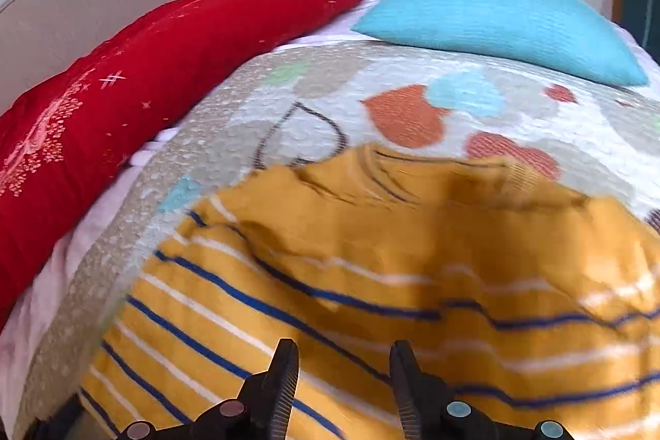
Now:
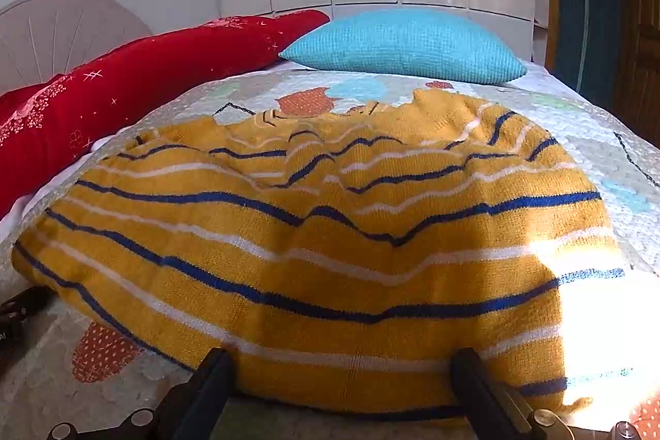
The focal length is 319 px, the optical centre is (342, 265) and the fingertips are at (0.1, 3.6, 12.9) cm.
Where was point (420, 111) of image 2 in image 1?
[593, 237]
